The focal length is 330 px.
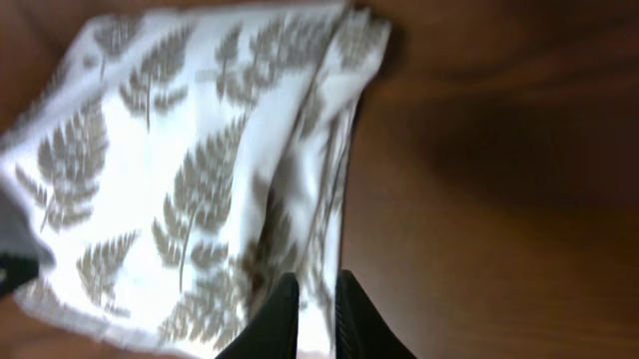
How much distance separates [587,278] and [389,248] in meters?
0.108

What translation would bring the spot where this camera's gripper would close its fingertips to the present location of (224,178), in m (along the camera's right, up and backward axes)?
(-0.053, 0.035, -0.092)

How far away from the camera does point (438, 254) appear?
0.200 m

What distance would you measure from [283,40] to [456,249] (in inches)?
6.53

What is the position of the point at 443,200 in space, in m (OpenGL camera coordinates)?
(0.079, -0.014, -0.202)

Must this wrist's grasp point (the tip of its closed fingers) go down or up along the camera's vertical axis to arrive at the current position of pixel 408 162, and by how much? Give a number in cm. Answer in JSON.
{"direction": "up", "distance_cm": 4.5}

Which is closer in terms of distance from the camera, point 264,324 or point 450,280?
point 264,324

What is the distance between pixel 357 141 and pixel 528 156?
10.3cm

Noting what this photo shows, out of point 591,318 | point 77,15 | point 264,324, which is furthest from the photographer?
point 77,15

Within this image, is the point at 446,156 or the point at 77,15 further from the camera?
the point at 77,15

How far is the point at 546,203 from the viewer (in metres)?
0.186

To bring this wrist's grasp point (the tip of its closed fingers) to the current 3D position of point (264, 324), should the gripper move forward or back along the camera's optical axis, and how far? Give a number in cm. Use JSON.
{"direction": "back", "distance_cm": 3.0}

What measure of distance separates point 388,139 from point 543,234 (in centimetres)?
10.6

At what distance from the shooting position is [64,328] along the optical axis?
0.901 feet

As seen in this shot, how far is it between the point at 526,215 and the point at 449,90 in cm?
8.9

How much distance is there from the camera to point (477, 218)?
0.195 meters

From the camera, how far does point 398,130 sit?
213 millimetres

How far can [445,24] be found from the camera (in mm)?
211

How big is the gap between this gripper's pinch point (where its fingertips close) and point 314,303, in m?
0.129

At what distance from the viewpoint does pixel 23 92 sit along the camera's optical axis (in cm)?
31.5

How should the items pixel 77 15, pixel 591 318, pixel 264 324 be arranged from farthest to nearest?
pixel 77 15 > pixel 591 318 > pixel 264 324

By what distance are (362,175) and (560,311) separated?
0.136 metres

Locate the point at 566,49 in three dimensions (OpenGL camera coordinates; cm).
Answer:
(14.8, 7.7, -19.0)

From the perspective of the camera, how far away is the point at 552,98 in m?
0.190

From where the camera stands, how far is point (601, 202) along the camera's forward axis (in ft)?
0.588

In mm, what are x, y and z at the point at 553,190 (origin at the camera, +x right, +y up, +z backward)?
(137, -7, -186)

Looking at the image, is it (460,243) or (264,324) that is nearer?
(264,324)
